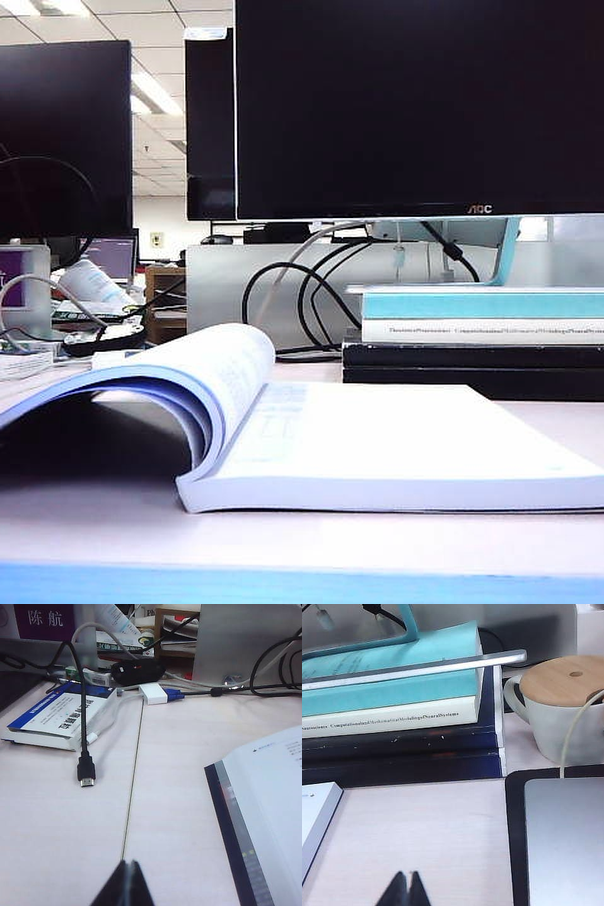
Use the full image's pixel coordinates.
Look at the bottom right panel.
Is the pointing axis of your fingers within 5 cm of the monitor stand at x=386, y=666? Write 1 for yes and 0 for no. 0
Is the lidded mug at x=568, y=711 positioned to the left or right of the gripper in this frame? Right
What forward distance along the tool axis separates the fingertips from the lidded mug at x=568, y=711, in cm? 21.0 cm
